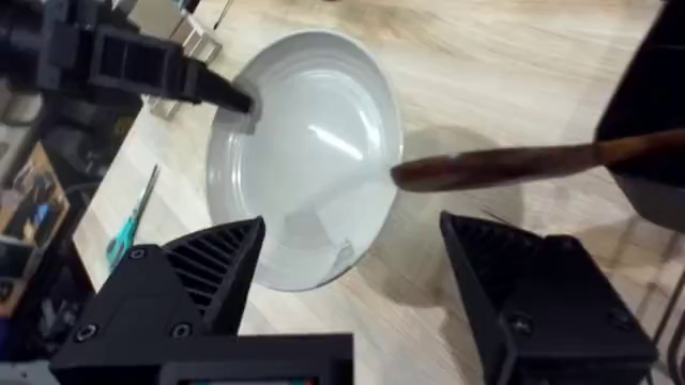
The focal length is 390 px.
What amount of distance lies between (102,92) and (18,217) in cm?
147.4

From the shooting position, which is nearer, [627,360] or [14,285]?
[627,360]

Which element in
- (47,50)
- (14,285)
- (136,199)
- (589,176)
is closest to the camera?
(47,50)

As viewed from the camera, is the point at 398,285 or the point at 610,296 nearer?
the point at 610,296

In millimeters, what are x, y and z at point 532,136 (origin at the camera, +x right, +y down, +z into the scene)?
(166, -46, 351)

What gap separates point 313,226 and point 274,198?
0.150ft

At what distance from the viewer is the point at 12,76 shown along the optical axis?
266mm

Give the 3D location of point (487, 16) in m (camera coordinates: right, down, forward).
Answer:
(0.150, -0.183, 0.419)

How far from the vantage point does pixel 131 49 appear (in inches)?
10.11

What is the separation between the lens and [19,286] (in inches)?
46.96

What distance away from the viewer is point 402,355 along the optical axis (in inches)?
14.13

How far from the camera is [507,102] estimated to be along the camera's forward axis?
1.232ft

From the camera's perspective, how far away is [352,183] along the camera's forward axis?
264mm

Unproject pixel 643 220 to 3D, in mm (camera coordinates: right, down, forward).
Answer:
(217, 25, 285)

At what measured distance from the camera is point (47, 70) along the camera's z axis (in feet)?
0.808

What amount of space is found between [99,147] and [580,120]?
11.206ft

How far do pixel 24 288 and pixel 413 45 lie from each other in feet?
4.555

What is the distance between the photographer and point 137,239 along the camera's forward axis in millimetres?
708

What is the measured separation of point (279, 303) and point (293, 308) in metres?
0.024

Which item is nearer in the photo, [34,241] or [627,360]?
[627,360]

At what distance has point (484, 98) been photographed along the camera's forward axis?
39.1cm

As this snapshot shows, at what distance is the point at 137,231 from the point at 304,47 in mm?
593

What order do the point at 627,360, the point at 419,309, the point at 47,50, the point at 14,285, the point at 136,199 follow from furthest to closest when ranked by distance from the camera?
the point at 14,285
the point at 136,199
the point at 419,309
the point at 47,50
the point at 627,360
